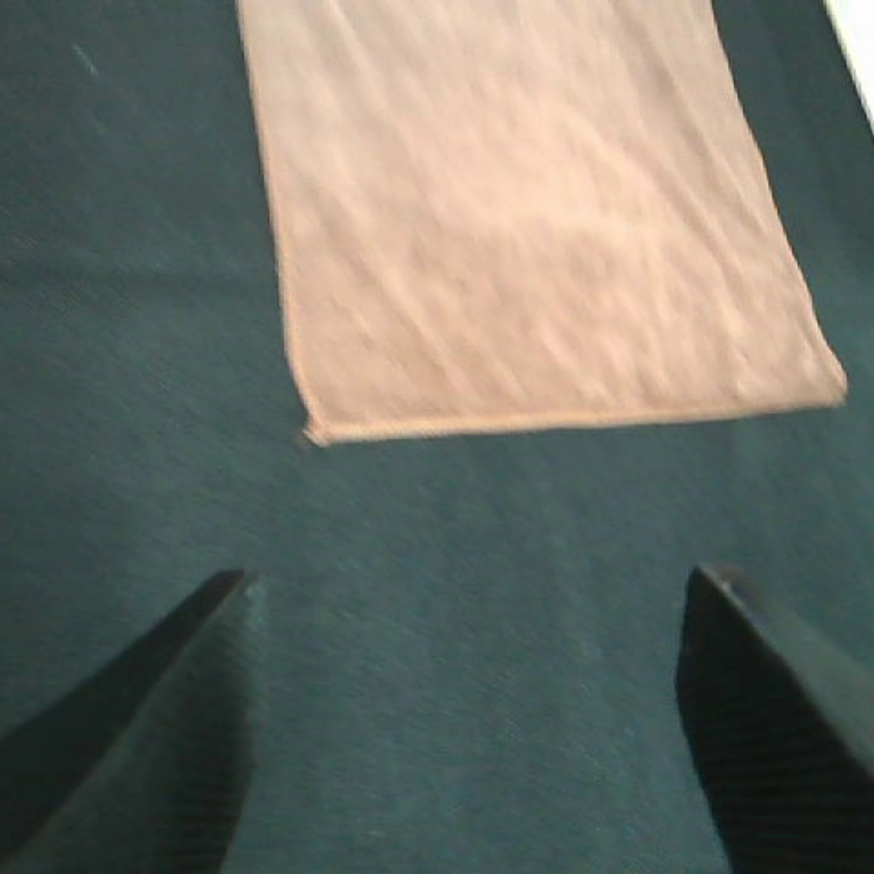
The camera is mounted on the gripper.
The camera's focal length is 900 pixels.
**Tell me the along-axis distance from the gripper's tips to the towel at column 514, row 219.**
Roughly 34.8 centimeters

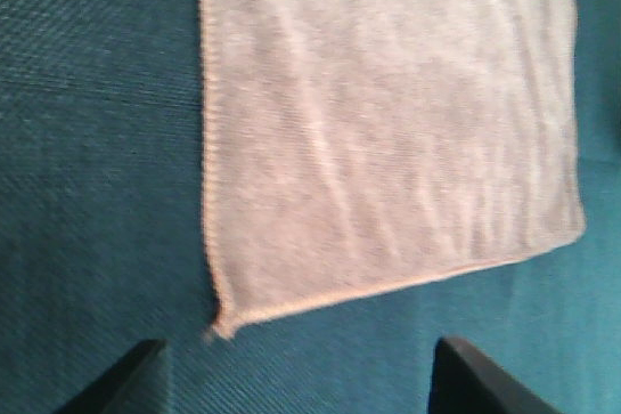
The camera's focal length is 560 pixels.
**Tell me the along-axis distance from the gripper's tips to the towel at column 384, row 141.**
Roughly 15.0 centimeters

